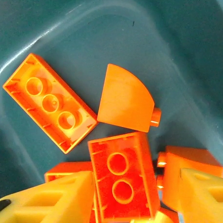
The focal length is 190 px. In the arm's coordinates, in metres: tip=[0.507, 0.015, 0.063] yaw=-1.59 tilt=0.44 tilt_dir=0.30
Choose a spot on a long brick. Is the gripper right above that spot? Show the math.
Long brick: at (50, 101)
Spot straight below the gripper: (137, 172)
Gap right in the image ≈ -0.062 m
Gap up in the image ≈ 0.039 m
Image right, in the arm's axes = (cos(yaw), sin(yaw)) = (cos(-1.59), sin(-1.59)) = (-0.019, -1.000)
Image up, in the arm's axes = (-sin(yaw), cos(yaw)) = (1.000, -0.019)
Move = gap right × image right + gap up × image up = -0.062 × (-0.019, -1.000) + 0.039 × (1.000, -0.019) = (0.040, 0.061) m
New position = tip + move = (0.507, 0.015) + (0.040, 0.061) = (0.547, 0.076) m
Distance to move = √(0.040² + 0.061²) = 0.073 m
Lined up (within 0.02 m)? 0.073 ≥ 0.02, so no
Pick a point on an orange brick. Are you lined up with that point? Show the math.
Orange brick: at (122, 177)
Spot straight below the gripper: (137, 172)
Gap right in the image ≈ -0.008 m
Gap up in the image ≈ -0.003 m
Image right, in the arm's axes = (cos(yaw), sin(yaw)) = (cos(-1.59), sin(-1.59)) = (-0.019, -1.000)
Image up, in the arm's axes = (-sin(yaw), cos(yaw)) = (1.000, -0.019)
Move = gap right × image right + gap up × image up = -0.008 × (-0.019, -1.000) + (-0.003) × (1.000, -0.019) = (-0.003, 0.008) m
New position = tip + move = (0.507, 0.015) + (-0.003, 0.008) = (0.504, 0.023) m
Distance to move = √((-0.003)² + 0.008²) = 0.009 m
Lined up (within 0.02 m)? 0.009 < 0.02, so yes
